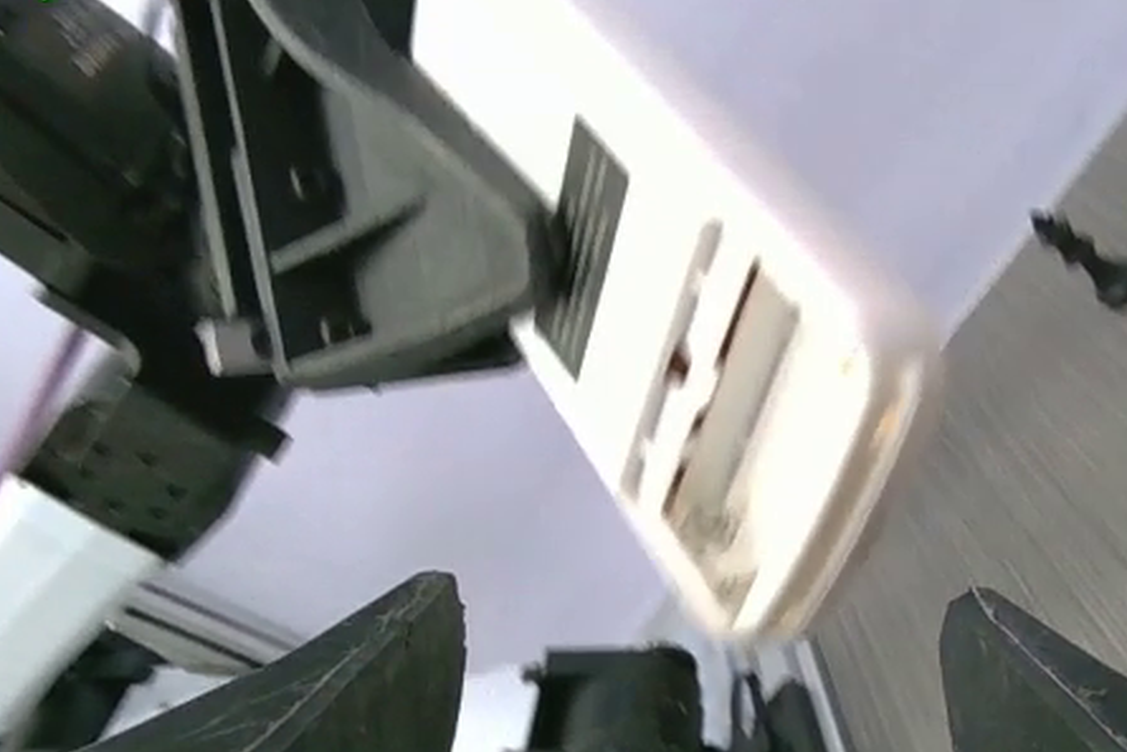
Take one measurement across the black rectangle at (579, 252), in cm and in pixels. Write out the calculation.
True span ≈ 3.2 cm
Opposite edges: (558, 354), (602, 149)
Span in the image = √((602 - 558)² + (354 - 149)²) = 210 px
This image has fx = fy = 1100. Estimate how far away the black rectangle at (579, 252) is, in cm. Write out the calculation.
Depth = focal length · true span / span in the image = 1100 · 3.2 / 210 = 16.8 cm
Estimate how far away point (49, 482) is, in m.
0.343
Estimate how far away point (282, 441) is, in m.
0.343
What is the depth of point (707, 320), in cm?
13.6
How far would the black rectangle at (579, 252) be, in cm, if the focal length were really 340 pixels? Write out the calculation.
Depth = focal length · true span / span in the image = 340 · 3.2 / 210 = 5.2 cm
